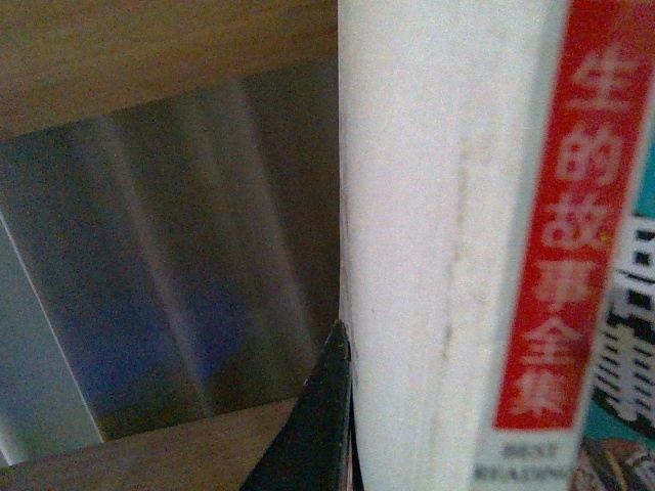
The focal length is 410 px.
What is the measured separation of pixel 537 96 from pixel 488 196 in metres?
0.017

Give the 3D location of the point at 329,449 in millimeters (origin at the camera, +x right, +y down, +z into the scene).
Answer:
(0, 31, 63)

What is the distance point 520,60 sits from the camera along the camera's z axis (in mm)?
63

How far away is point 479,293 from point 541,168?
2.2 cm

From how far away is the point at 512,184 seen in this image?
66 mm

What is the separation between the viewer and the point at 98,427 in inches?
21.39

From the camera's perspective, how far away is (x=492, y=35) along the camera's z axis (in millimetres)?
64

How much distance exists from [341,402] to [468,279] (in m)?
0.031

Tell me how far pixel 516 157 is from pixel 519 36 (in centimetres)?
1.8

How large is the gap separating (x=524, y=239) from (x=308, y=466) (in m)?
0.049

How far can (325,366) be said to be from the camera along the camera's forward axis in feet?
0.254

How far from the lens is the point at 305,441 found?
0.210 ft

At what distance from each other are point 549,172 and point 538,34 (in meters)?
0.021

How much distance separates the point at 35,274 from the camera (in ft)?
1.581

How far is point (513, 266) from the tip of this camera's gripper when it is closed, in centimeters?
4.5

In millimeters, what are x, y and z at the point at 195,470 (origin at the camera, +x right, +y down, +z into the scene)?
(-132, 220, 408)

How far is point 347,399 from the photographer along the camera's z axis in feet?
0.234

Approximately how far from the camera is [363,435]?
8.2 cm

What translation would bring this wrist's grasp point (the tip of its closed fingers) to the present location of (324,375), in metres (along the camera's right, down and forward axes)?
(-0.009, 0.002, -0.026)

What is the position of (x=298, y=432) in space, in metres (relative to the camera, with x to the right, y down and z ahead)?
(-0.005, 0.029, 0.066)
